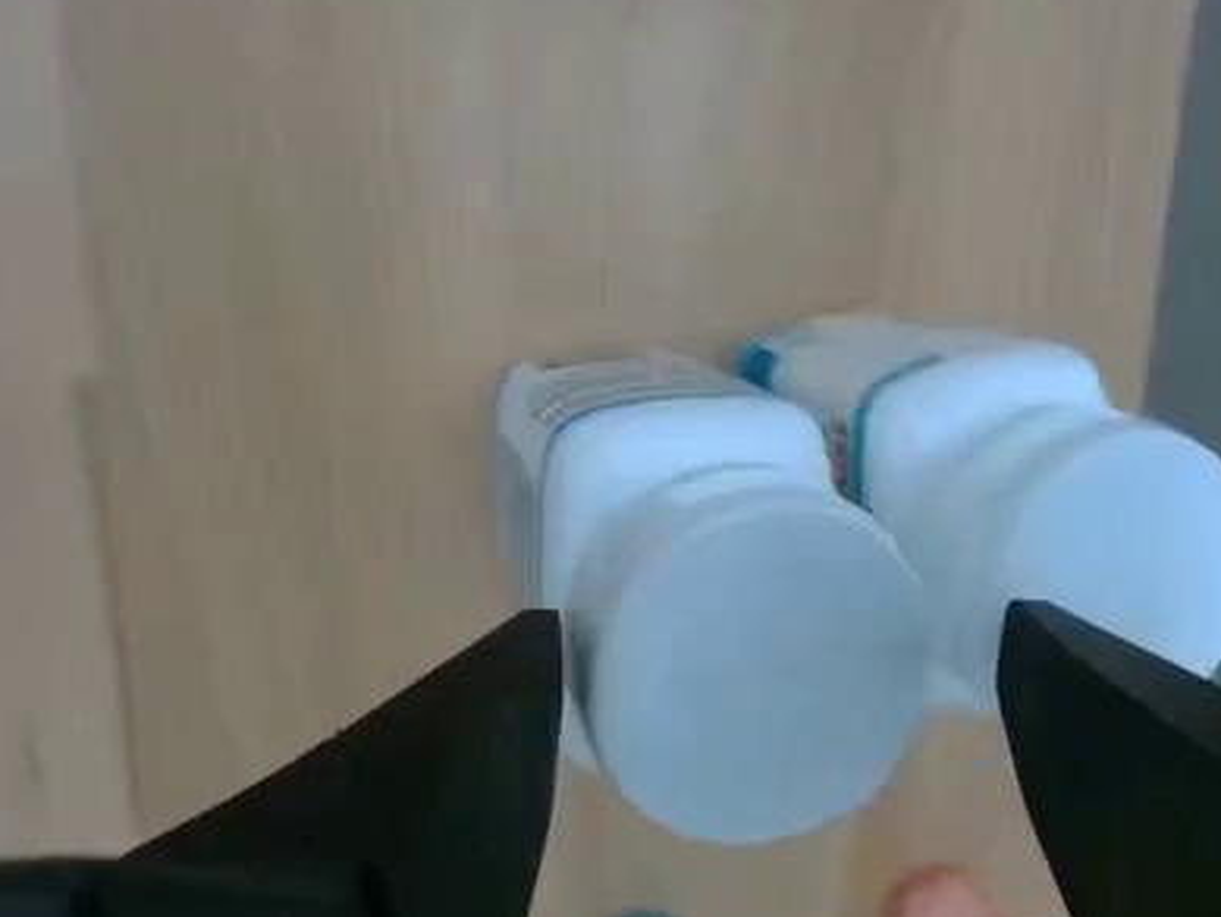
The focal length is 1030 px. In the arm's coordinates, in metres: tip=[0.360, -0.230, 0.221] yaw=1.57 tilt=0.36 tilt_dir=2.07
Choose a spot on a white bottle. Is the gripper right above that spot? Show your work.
White bottle: at (729, 582)
Where the gripper would land: (782, 654)
Gap right in the image ≈ -0.006 m
Gap up in the image ≈ 0.008 m
Image right, in the arm's axes = (cos(yaw), sin(yaw)) = (cos(1.57), sin(1.57)) = (0.001, 1.000)
Image up, in the arm's axes = (-sin(yaw), cos(yaw)) = (-1.000, 0.001)
Move = gap right × image right + gap up × image up = -0.006 × (0.001, 1.000) + 0.008 × (-1.000, 0.001) = (-0.008, -0.006) m
New position = tip + move = (0.360, -0.230) + (-0.008, -0.006) = (0.352, -0.236) m
Distance to move = √((-0.008)² + (-0.006)²) = 0.010 m
Lined up (within 0.02 m)? 0.010 < 0.02, so yes
